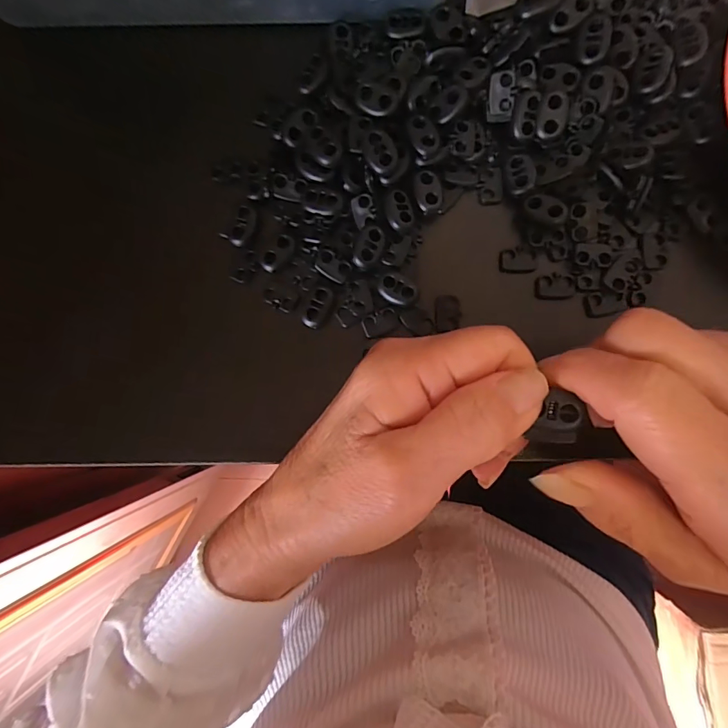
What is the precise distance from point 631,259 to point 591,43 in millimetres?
103

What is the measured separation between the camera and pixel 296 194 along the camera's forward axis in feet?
0.691

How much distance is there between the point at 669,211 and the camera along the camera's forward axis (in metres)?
0.203

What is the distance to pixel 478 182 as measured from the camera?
0.210 m

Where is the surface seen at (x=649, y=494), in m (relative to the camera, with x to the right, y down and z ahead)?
(0.090, 0.041, 0.134)

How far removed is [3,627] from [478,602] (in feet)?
1.515

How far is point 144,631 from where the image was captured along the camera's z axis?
0.171 metres

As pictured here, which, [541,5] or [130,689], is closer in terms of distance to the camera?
[130,689]

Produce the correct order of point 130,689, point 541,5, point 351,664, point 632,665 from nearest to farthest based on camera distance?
point 130,689, point 541,5, point 351,664, point 632,665

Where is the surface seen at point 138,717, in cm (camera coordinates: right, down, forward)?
(-8.9, 13.9, 16.6)

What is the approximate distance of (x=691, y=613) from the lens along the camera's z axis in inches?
17.82

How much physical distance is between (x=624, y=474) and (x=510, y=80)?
0.181 meters

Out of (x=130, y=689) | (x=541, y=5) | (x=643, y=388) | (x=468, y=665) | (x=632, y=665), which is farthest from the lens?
(x=632, y=665)

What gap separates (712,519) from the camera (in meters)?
0.117

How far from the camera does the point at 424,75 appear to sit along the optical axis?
203 mm

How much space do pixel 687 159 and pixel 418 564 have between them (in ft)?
0.890

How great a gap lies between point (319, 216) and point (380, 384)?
109mm

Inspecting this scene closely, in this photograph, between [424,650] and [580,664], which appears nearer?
[424,650]

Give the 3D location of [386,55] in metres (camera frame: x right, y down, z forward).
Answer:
(0.011, -0.150, 0.206)

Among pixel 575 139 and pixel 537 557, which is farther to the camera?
pixel 537 557

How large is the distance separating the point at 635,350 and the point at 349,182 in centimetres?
14.5

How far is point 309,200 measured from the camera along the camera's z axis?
207 mm

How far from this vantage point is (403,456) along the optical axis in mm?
125
